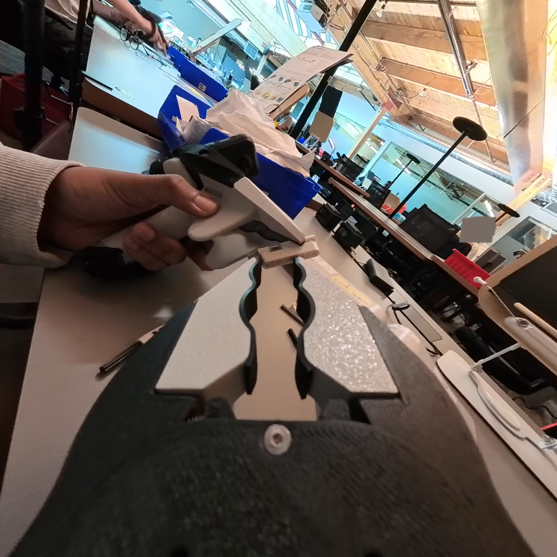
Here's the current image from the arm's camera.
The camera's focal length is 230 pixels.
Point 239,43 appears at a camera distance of 4.515 m.
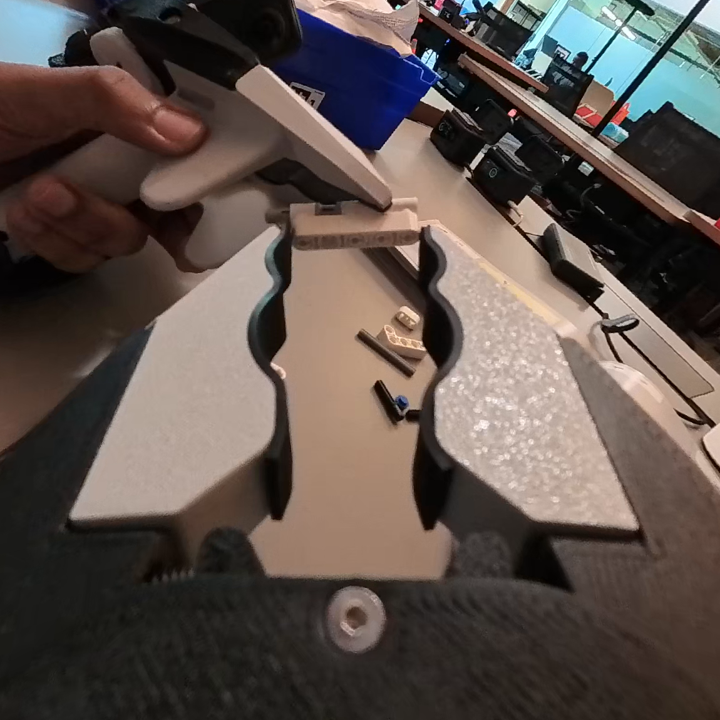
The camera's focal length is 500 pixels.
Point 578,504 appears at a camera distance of 0.069 m.
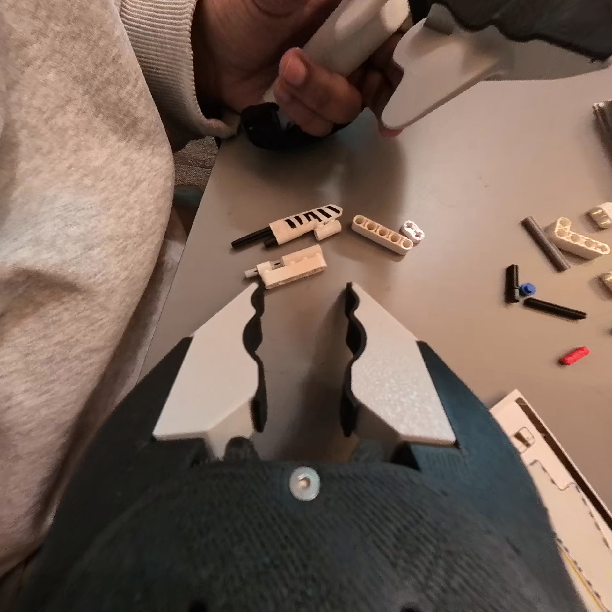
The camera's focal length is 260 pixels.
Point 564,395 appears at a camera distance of 0.141 m.
